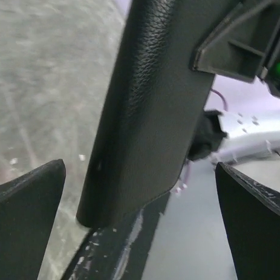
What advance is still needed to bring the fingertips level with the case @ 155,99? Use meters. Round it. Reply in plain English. The axial distance from the jaws to the case @ 155,99 is 0.03 m.
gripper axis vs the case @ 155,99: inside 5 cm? yes
